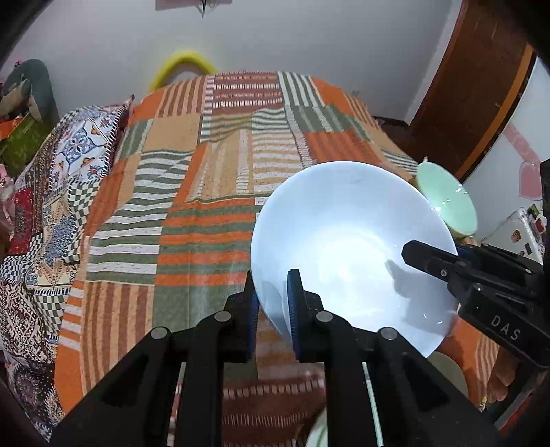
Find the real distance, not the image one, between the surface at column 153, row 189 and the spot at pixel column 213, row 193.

Approx. 108 mm.

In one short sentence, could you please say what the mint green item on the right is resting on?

The mint green item is on a striped patchwork cloth.

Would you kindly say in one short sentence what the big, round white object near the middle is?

It is a white dish, such as a plate or shallow bowl.

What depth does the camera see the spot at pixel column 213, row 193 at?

Approx. 274 mm.

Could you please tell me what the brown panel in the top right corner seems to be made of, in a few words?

Wood

